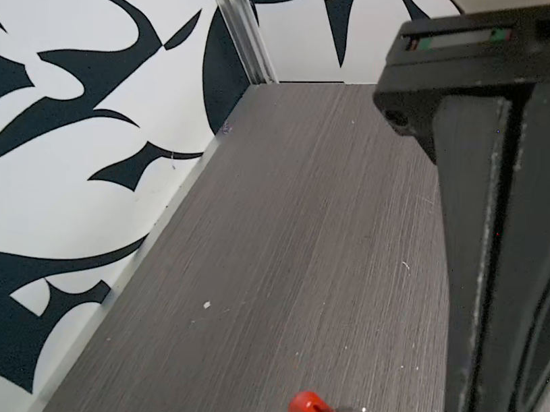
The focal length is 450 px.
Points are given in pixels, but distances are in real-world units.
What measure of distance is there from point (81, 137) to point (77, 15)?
122mm

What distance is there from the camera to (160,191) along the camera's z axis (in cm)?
68.9

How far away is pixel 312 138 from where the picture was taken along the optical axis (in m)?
0.668

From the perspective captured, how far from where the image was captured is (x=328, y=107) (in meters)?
0.713

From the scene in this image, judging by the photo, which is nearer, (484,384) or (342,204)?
(484,384)

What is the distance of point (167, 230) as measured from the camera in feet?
2.073

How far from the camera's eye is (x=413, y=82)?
11.6 centimetres

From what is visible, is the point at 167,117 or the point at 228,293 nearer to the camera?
the point at 228,293

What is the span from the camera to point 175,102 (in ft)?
2.343

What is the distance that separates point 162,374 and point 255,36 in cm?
53.8

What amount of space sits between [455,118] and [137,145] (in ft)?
1.948

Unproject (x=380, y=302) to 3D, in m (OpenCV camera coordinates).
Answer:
(0.106, 0.091, 0.449)

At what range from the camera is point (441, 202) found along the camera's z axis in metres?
0.101

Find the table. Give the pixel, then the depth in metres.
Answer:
[189,386], 0.469 metres

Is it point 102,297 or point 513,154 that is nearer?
point 513,154

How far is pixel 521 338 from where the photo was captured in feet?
0.271

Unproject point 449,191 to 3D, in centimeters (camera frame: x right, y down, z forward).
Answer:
(4.0, -0.3, 9.9)

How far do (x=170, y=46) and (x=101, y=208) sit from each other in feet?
0.761
